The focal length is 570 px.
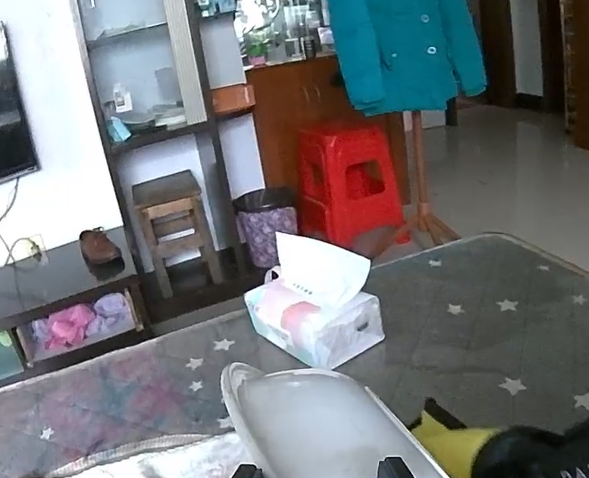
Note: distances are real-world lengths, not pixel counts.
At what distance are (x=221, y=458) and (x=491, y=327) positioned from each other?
0.30 metres

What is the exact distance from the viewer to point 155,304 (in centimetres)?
201.3

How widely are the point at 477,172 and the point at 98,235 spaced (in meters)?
2.19

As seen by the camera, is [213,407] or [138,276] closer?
[213,407]

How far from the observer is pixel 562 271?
64.0 cm

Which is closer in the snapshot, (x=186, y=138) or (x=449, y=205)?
(x=186, y=138)

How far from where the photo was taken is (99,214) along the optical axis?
7.386 ft

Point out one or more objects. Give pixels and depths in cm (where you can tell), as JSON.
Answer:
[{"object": "yellow cloth", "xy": [449, 439], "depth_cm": 31.8}, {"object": "worktop", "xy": [513, 329], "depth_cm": 54.2}, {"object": "tissue box", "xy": [316, 329], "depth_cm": 50.9}, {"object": "bowl", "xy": [324, 428]}]

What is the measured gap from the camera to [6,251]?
84.33 inches

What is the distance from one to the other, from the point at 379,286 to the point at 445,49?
4.455ft

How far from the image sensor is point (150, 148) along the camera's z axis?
219.9cm

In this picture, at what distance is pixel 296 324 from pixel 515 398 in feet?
0.69

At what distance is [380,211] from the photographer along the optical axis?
7.549 ft

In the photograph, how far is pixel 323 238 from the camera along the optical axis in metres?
2.32

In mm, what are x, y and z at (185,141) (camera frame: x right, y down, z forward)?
(-437, -402, 2241)

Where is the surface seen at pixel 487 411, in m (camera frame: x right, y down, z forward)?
(0.161, 0.140, 0.434)

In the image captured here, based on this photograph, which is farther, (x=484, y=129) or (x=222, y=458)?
(x=484, y=129)

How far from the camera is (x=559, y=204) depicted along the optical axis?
261.5 cm
